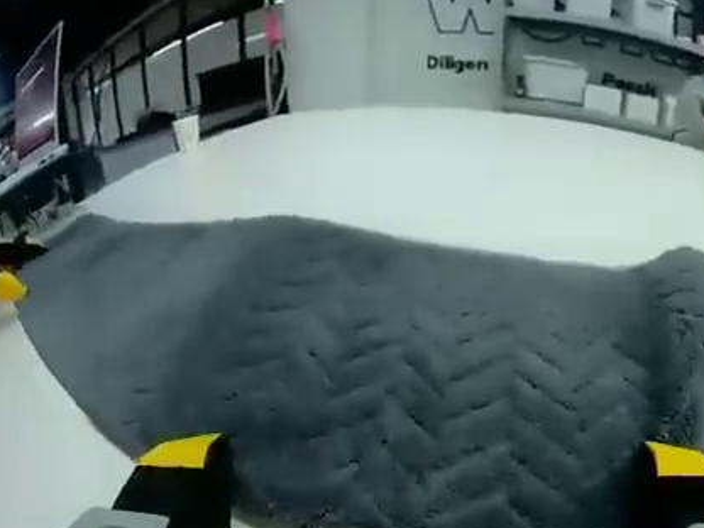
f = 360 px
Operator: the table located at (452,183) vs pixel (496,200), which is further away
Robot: The table located at (452,183).
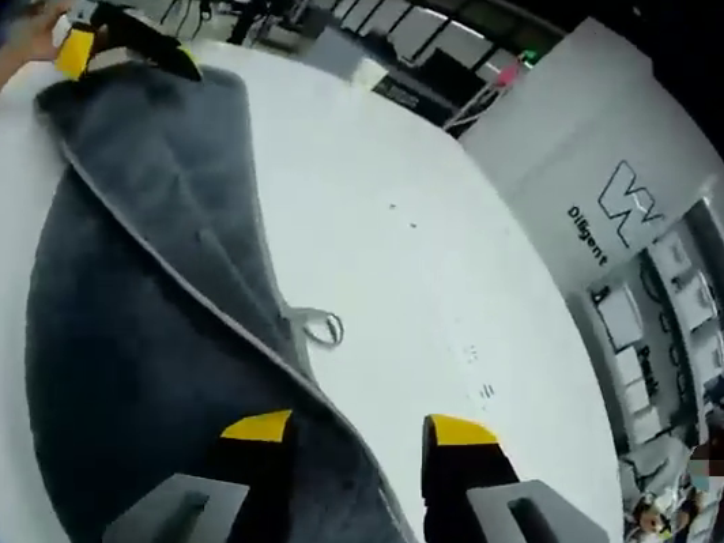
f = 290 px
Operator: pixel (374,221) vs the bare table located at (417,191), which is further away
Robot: The bare table located at (417,191).
